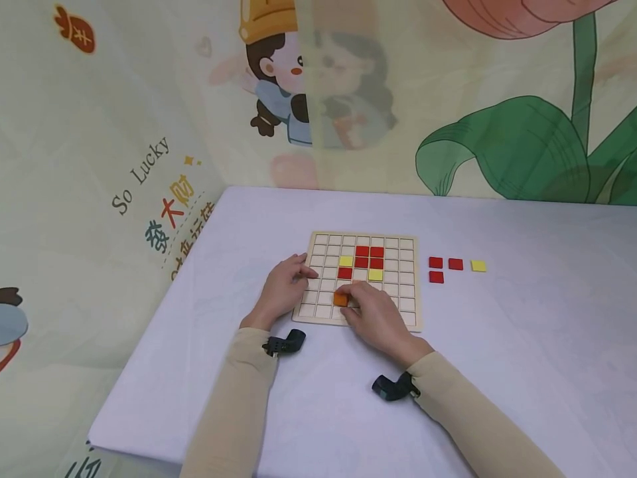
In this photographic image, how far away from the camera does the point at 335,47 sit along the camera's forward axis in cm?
46.9

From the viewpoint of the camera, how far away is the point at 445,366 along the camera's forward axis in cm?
40.8

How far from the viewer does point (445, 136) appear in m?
0.58

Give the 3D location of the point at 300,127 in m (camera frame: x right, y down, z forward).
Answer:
(-0.035, -0.242, 0.616)

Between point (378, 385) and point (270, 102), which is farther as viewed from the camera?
point (270, 102)

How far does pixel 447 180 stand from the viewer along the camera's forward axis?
0.67 m

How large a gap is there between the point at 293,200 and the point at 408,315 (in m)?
0.40

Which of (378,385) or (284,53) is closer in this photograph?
(378,385)

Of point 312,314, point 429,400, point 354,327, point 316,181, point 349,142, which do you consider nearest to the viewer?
point 429,400

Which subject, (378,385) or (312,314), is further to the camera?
(312,314)

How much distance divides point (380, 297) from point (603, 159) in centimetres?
51.4

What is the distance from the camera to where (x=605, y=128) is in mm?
509

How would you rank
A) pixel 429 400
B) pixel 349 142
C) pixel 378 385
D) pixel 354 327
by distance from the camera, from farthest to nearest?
pixel 349 142
pixel 354 327
pixel 378 385
pixel 429 400

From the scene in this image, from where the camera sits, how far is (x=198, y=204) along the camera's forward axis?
746mm

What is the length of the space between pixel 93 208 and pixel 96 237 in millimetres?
47

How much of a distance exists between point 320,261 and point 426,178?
0.31m

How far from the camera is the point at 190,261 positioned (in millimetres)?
660

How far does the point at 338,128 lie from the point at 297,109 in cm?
8.5

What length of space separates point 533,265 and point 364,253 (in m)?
0.32

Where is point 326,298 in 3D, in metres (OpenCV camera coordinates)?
(0.016, 0.121, 0.567)

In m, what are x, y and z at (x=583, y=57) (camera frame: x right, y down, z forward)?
(0.378, -0.287, 0.425)

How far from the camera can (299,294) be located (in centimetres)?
53.3

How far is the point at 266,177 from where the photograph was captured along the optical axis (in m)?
0.76
